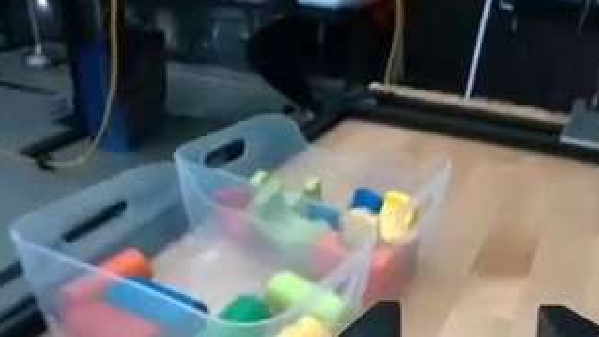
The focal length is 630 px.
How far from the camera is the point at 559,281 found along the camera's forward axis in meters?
0.490

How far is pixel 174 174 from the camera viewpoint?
0.517 m

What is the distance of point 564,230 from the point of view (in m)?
0.571

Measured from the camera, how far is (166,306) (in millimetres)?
349

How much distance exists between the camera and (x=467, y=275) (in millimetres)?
502

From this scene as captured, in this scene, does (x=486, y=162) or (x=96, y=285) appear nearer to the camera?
(x=96, y=285)

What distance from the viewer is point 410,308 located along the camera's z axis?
46.1cm

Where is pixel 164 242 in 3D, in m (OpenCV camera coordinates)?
(-0.108, 0.062, 0.541)

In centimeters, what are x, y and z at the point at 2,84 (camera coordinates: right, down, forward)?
(-158.3, -44.0, 376.5)

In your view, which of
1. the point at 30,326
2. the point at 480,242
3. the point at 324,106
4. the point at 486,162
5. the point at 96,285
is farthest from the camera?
the point at 324,106

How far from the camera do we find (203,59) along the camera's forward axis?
368.8 cm

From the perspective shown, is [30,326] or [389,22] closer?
[30,326]

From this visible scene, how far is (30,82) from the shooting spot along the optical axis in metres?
3.796

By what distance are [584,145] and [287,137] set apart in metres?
0.366

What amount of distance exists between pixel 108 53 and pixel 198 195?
2.508 metres

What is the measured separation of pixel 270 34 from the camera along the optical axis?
2.850 metres

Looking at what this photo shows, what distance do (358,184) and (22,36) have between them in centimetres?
421.1

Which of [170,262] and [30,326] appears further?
[170,262]

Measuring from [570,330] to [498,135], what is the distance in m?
0.721

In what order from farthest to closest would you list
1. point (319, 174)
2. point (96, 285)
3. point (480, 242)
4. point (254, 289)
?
1. point (319, 174)
2. point (480, 242)
3. point (254, 289)
4. point (96, 285)

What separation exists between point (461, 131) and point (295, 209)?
37.3cm

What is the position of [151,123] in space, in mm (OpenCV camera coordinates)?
(-665, -197, 3082)

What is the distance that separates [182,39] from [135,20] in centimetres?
78.7
